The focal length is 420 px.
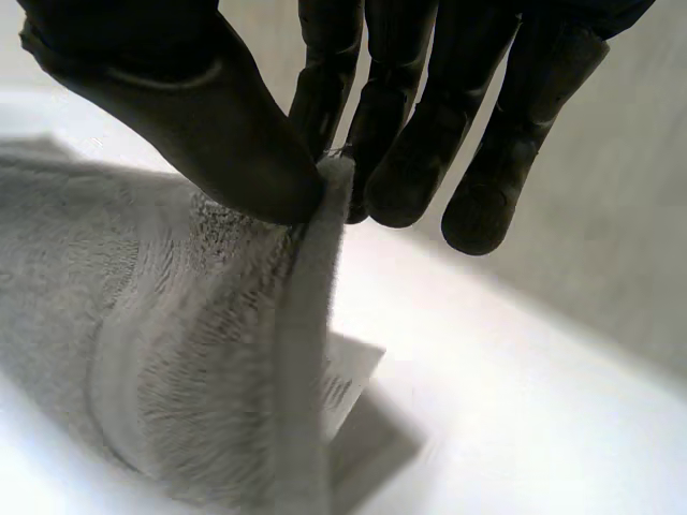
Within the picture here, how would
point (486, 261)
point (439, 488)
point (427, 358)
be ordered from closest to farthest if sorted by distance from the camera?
1. point (439, 488)
2. point (427, 358)
3. point (486, 261)

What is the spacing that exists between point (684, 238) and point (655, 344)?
0.165 meters

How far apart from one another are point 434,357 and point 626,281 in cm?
35.1

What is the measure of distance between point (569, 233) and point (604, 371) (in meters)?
0.206

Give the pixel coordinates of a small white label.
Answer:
[347, 390]

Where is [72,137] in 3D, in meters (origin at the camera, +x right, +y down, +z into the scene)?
(-0.411, -0.179, 0.645)

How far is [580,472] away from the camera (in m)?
0.409

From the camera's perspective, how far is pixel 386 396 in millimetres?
422

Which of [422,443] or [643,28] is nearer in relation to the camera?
[422,443]

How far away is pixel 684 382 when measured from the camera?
2.033 ft

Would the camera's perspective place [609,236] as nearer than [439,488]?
No

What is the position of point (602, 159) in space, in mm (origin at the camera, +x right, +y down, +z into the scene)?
(374, -135, 596)

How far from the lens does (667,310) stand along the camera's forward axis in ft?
1.989

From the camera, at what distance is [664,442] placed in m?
0.496

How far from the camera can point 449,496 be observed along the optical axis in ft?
1.164

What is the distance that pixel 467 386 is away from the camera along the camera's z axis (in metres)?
0.472

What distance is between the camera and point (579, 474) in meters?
0.406

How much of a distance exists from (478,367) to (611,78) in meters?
0.429
